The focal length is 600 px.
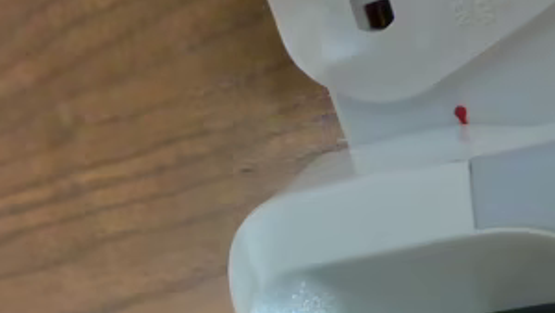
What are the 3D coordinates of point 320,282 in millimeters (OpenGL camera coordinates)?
(6, -16, -77)

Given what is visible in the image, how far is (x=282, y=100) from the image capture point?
13.5cm

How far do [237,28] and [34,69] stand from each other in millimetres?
57

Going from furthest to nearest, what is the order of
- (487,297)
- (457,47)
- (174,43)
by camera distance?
(174,43) > (457,47) > (487,297)

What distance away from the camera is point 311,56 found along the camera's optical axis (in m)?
0.098

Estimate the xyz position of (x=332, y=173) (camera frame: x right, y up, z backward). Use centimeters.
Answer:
(0.8, -0.2, -8.8)

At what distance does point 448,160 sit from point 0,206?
0.143 meters

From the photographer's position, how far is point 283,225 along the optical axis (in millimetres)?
81

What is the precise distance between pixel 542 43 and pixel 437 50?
1.6 centimetres

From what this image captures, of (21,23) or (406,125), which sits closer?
(406,125)

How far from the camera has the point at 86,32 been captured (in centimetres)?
14.9

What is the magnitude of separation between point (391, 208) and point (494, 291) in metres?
0.016

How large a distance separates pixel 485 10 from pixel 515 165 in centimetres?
2.9

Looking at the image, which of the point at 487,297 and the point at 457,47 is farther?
the point at 457,47

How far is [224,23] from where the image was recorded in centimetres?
13.4

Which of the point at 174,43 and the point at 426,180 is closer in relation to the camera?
the point at 426,180

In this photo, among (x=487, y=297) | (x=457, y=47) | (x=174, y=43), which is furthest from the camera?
(x=174, y=43)

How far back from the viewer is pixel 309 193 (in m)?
0.082

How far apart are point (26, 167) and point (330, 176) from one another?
0.112 meters

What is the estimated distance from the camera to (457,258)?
0.067 m

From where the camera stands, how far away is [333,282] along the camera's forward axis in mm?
76

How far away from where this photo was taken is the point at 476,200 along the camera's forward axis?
0.223 ft

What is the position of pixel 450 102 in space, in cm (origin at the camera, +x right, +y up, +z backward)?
(2.8, 0.9, -9.3)
